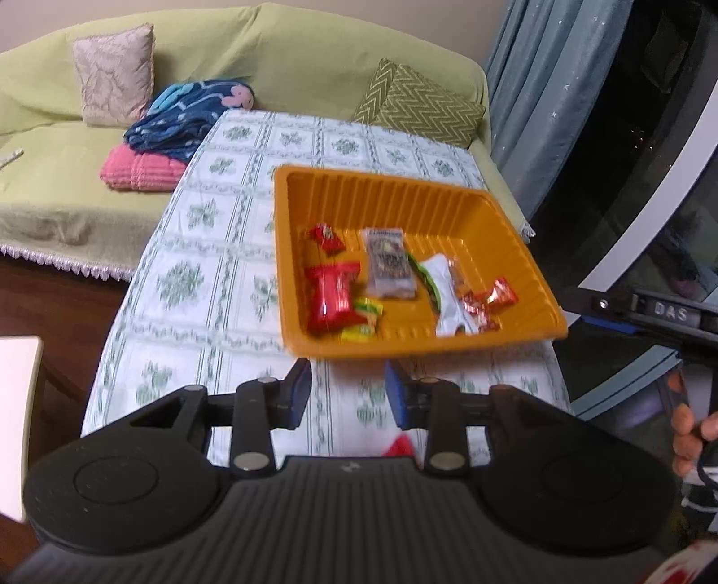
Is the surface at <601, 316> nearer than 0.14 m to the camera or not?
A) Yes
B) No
B
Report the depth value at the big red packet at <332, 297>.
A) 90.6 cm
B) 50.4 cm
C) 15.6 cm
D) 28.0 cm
D
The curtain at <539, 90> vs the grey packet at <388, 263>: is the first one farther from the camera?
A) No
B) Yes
B
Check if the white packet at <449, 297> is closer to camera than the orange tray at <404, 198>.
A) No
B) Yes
B
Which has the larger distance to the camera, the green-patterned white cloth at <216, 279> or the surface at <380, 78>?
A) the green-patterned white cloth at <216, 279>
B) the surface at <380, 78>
B
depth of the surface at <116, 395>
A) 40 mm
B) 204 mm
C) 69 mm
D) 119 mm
B
